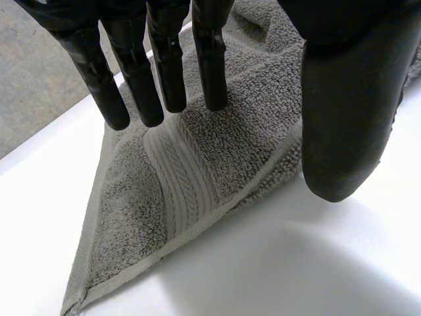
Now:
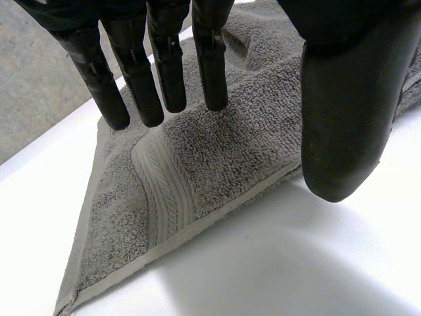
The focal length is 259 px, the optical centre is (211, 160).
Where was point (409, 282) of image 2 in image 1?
out of view
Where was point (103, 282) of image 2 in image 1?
[115, 279]
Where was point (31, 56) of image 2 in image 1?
[34, 45]
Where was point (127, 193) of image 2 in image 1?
[139, 182]
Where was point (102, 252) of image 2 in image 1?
[115, 246]
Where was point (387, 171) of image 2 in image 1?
out of view
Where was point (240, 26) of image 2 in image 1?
[257, 10]
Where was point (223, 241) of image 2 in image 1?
[251, 236]
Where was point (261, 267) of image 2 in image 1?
[298, 266]
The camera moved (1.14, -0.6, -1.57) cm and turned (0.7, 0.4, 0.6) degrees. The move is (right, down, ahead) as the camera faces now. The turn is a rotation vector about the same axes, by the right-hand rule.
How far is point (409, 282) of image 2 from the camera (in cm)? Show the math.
Same point in image 1: out of view, so can't triangulate
Estimated depth ≈ 9.3 cm
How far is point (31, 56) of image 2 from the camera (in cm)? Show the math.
Same point in image 1: (34, 45)
Lens distortion: small
Corrected for the turn = (34, 45) rotated by (-0.7, -0.4, -0.6) degrees = (31, 50)
Disparity in y = 50 − 56 = -6 px, too small to triangulate
Estimated depth ≈ 53.7 cm
